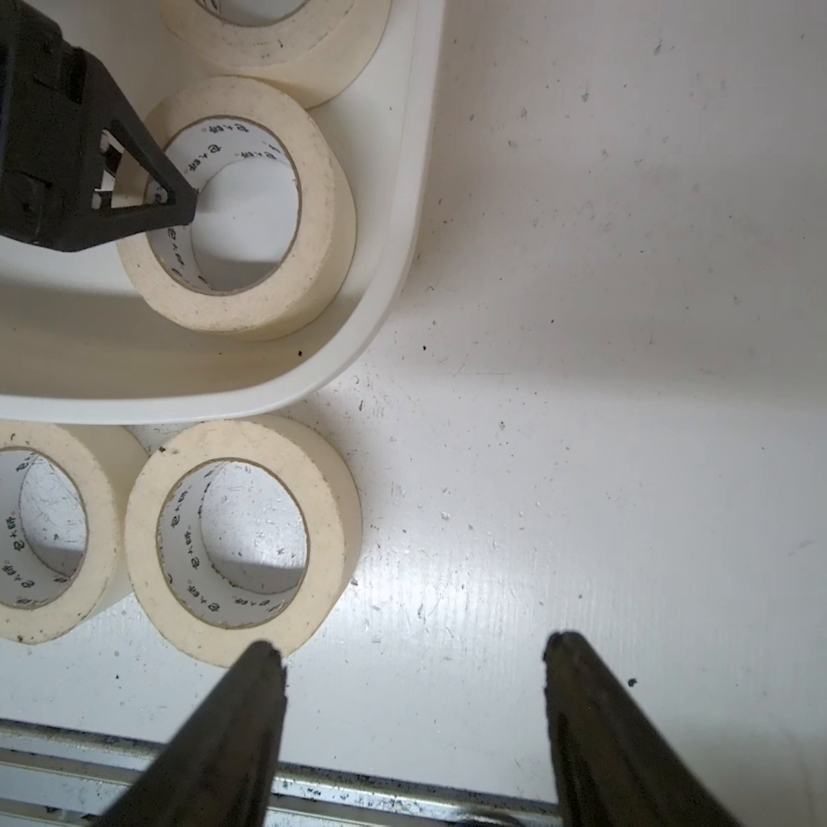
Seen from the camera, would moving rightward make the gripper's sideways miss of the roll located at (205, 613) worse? Yes
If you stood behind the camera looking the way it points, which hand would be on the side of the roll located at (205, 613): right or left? Left
